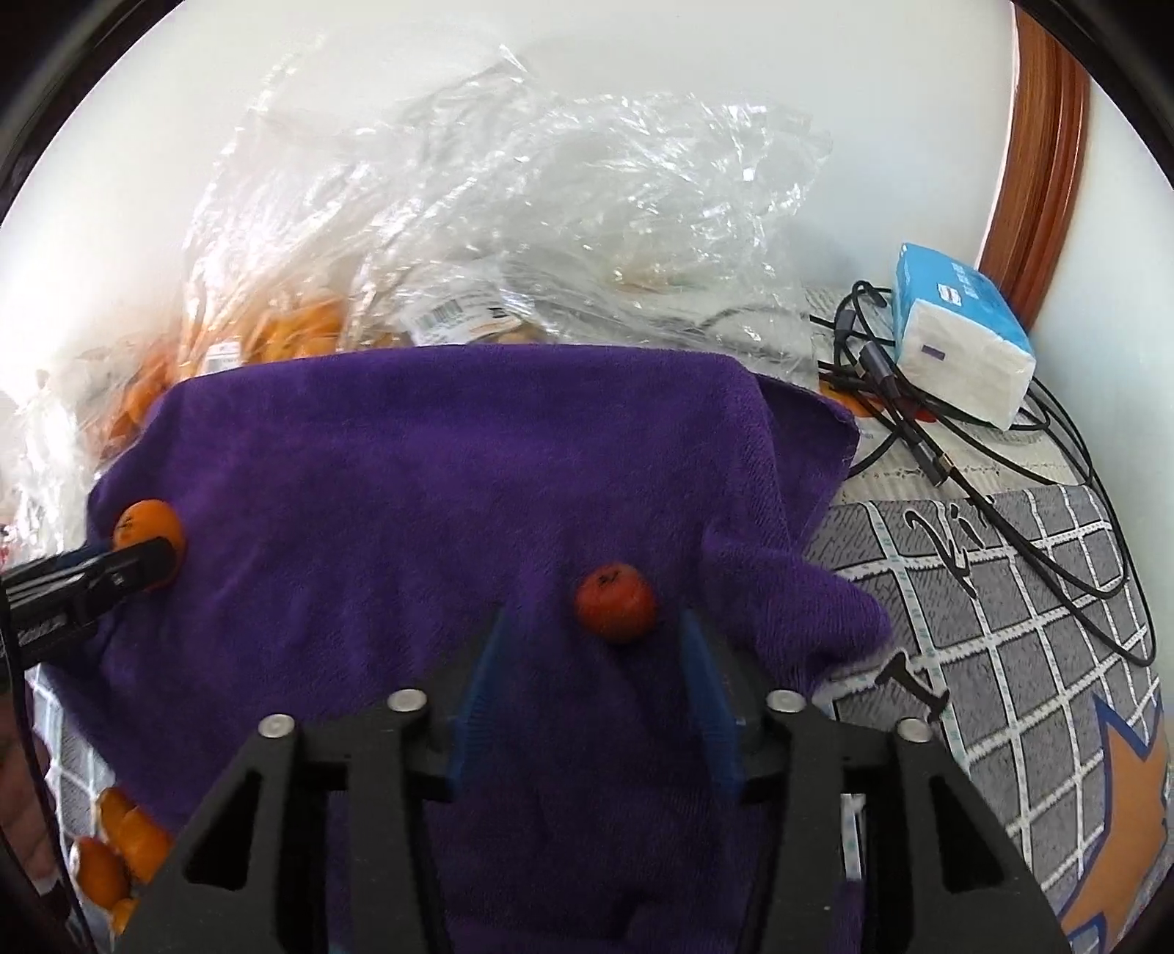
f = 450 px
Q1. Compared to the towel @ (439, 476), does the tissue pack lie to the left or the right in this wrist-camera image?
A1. right

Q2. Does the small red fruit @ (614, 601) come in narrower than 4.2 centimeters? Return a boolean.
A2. true

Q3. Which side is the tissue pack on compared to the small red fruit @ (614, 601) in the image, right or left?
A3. right

